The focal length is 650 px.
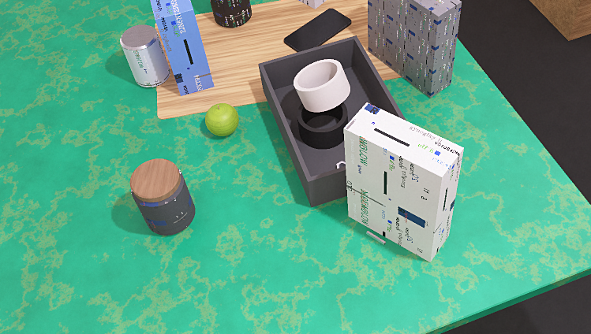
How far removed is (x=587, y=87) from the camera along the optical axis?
2.039m

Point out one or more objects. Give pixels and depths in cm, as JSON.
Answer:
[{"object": "can", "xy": [145, 55], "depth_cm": 126.0}, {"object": "box", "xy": [413, 28], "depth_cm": 116.2}]

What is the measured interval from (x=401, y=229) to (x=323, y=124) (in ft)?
0.967

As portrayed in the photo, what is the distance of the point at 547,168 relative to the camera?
1120mm

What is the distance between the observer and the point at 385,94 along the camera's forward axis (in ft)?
3.816

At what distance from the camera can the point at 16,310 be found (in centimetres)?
105.0

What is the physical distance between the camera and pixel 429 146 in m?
0.883

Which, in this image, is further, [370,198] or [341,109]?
[341,109]

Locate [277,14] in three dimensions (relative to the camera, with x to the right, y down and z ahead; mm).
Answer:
(-40, -338, 1436)

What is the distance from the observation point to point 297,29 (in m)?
1.387

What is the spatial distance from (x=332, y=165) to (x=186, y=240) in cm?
28.7

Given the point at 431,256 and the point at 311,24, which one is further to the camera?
the point at 311,24

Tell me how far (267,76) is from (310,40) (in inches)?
7.74

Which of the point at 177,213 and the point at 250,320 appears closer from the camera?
the point at 250,320

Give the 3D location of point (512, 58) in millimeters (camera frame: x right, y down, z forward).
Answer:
(722, -361, 2147)

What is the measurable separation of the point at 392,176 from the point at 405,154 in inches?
2.27

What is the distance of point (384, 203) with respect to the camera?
0.992m

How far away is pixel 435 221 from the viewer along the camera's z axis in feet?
3.074
